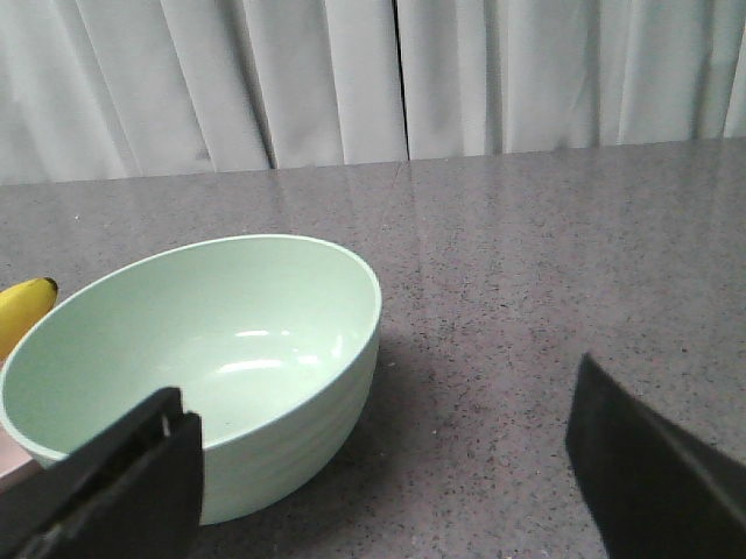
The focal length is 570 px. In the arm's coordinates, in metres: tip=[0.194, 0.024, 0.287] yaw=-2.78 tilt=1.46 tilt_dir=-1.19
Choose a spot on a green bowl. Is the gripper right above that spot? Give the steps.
Green bowl: at (209, 361)
Where the gripper would land: below the picture
Error right in the picture ≈ -0.138 m
Error up in the picture ≈ 0.233 m
Picture right, in the arm's axes = (cos(yaw), sin(yaw)) = (cos(-2.78), sin(-2.78)) = (-0.935, -0.354)
Picture up, in the arm's axes = (-sin(yaw), cos(yaw)) = (0.354, -0.935)
Move = error right * picture right + error up * picture up = -0.138 * (-0.935, -0.354) + 0.233 * (0.354, -0.935) = (0.212, -0.169) m
Goal = tip + move = (0.194, 0.024) + (0.212, -0.169) = (0.406, -0.145) m
Length of the move = sqrt(0.212^2 + (-0.169)^2) = 0.271 m
Lined up (within 0.02 m)? 0.271 >= 0.02, so no
